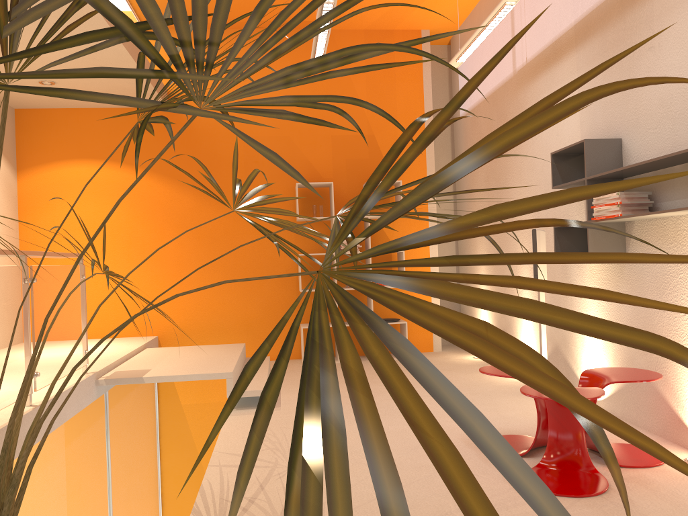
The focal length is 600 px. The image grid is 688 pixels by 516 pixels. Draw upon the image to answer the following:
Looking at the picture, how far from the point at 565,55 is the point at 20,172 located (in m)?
5.71

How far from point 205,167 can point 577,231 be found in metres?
2.89

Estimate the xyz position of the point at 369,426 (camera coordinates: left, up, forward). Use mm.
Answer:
(-30, -193, 681)

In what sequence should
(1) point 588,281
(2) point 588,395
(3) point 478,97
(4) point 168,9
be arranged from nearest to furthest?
(4) point 168,9 < (2) point 588,395 < (1) point 588,281 < (3) point 478,97

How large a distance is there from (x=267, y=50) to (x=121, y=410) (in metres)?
4.86

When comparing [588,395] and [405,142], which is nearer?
[405,142]

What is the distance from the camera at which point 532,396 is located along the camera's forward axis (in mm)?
2822

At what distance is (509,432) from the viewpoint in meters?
3.76

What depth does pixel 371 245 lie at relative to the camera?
7.03 m

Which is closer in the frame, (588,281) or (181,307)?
(588,281)

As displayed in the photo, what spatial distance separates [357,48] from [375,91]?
6.02 meters

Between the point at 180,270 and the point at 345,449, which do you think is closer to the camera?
the point at 345,449

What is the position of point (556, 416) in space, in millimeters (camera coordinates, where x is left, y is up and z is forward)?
(-1111, -830, 3113)

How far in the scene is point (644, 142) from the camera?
11.8ft

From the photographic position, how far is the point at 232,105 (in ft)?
4.35

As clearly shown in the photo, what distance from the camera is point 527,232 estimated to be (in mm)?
5369

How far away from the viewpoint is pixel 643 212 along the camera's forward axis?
3.48 m

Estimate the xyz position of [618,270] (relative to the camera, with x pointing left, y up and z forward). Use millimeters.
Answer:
(-1814, -82, 3938)

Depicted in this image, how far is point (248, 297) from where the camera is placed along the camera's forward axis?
687 cm

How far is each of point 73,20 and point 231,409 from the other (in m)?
4.46

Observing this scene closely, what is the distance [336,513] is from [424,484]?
2.52 m

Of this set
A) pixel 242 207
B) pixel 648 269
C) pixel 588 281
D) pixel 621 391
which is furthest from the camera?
pixel 588 281

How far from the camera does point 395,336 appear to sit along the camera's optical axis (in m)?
0.78
